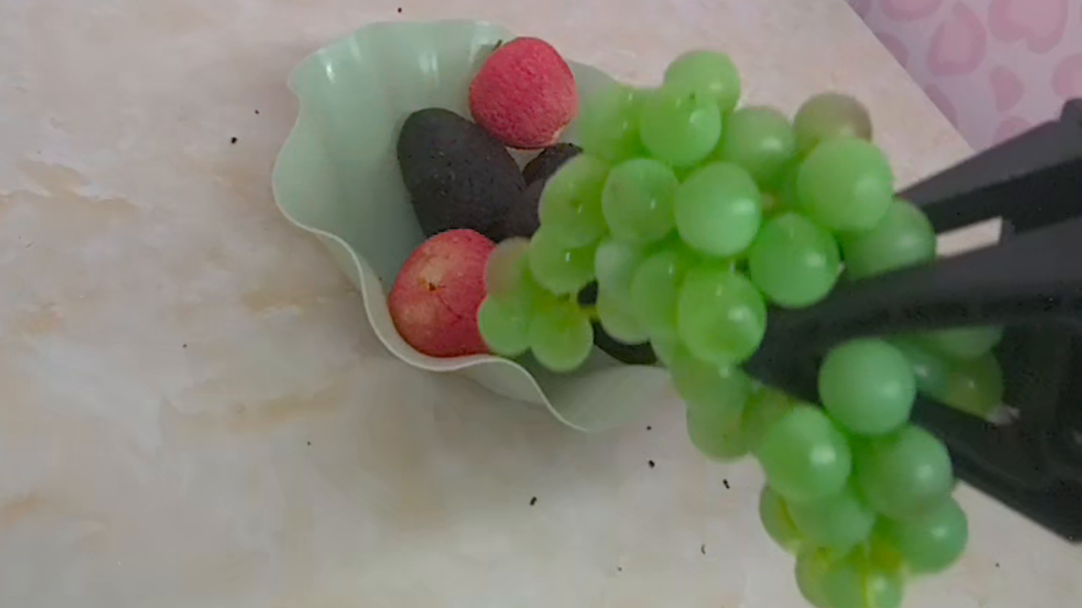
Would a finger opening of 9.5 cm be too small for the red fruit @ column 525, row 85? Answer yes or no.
No
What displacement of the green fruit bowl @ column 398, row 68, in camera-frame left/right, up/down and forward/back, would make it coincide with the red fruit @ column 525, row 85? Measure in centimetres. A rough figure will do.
6 cm right / 1 cm down / 1 cm back
